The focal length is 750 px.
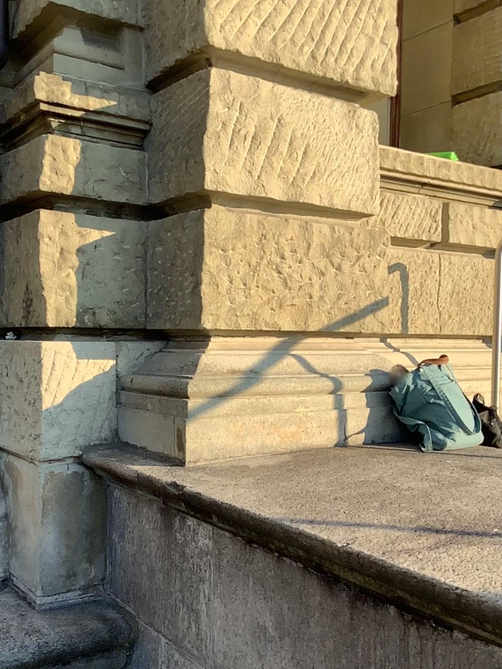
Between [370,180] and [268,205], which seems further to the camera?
[370,180]

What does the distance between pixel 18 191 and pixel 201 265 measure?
1.02m

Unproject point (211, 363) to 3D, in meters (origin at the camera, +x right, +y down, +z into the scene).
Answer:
(-0.14, 0.11, 2.70)

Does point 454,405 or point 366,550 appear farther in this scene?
point 454,405

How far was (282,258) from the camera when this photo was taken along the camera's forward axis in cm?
292

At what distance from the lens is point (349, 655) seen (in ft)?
5.90

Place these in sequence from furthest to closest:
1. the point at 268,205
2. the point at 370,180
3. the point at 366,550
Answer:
the point at 370,180
the point at 268,205
the point at 366,550

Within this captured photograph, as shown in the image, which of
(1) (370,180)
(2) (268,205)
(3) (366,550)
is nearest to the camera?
(3) (366,550)

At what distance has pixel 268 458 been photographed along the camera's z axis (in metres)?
2.60

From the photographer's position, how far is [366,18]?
313 cm

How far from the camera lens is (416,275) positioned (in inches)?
156

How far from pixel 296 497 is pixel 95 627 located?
3.79 feet

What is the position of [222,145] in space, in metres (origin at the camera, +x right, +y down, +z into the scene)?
(-0.10, -0.70, 2.77)

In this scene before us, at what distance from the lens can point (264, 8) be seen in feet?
9.37

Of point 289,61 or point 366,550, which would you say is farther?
point 289,61

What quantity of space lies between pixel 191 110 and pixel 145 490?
4.75 feet

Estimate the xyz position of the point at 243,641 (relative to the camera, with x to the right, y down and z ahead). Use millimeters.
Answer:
(-22, 912, 2194)

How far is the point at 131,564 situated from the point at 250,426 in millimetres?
726

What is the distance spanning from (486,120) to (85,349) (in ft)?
9.90

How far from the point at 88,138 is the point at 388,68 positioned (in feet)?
4.21

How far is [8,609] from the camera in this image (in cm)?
278

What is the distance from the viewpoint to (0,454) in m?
3.15

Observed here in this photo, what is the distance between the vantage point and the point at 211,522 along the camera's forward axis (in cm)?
222
